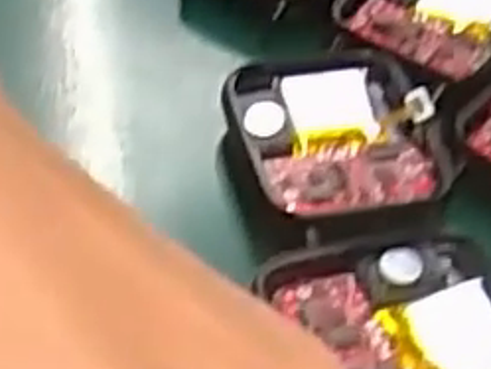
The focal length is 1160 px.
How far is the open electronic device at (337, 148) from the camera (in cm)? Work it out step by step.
Edges: (228, 137), (443, 139)
Actual span: about 4.1 cm
Span in pixels = sqrt((443 - 228)^2 + (139 - 137)^2) = 215 px
Depth = focal length * actual span / span in pixels = 1160 * 4.1 / 215 = 22.1 cm
